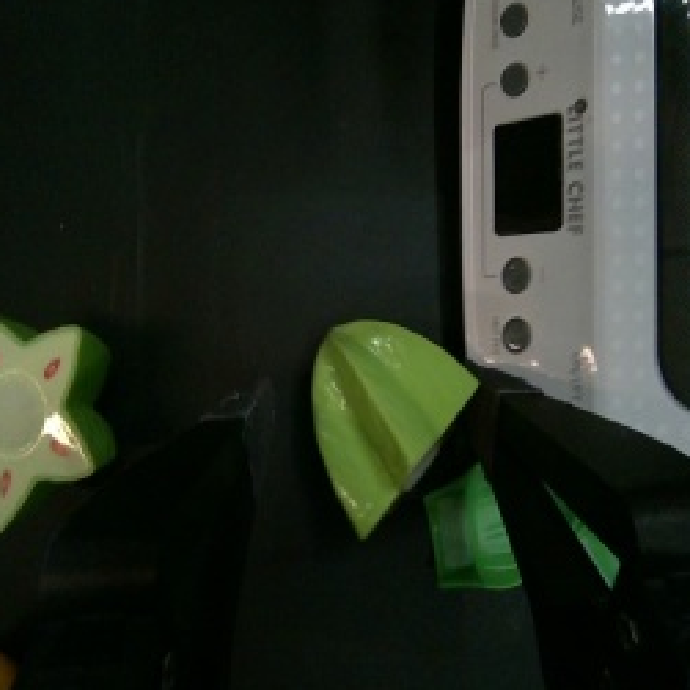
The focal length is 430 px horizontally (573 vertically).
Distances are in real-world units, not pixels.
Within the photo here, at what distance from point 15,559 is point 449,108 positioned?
0.672 feet

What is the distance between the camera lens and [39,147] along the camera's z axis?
0.521 ft

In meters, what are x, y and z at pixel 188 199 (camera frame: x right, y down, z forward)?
(-0.058, -0.041, 0.160)

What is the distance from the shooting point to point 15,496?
0.133 metres

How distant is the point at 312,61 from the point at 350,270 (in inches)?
2.43

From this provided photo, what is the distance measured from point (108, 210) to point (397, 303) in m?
0.110

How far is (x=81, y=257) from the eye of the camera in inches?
6.24

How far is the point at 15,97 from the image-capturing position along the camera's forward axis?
15.9cm

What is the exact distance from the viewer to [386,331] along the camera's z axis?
0.465ft

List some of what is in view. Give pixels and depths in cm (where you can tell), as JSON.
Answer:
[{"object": "tabletop", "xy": [240, 185], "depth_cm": 16.0}, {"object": "starfruit", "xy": [42, 410], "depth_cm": 13.4}, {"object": "green wedge", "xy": [386, 424]}]

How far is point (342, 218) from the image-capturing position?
0.161 m

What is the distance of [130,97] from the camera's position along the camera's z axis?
0.527 ft

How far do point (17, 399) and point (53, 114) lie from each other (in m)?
0.081

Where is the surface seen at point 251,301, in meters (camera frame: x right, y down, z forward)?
(-0.034, -0.012, 0.159)

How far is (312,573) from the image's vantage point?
16.0 centimetres
